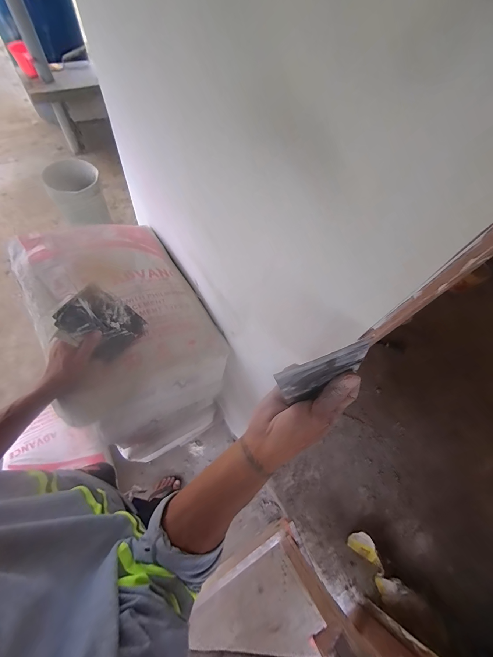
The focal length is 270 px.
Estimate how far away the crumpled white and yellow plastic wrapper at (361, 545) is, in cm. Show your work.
Edges: (351, 533), (378, 559)
Real span across the view ≈ 16.6 cm
Span in the image = sqrt((378 - 351)^2 + (559 - 533)^2) = 37 px
Depth = focal length * real span / span in the image = 270 * 16.6 / 37 = 121.1 cm
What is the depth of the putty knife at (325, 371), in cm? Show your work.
Edges: (275, 382), (370, 346)
Real span across the view ≈ 10.2 cm
Span in the image = sqrt((370 - 275)^2 + (382 - 346)^2) = 102 px
Depth = focal length * real span / span in the image = 270 * 10.2 / 102 = 27.0 cm
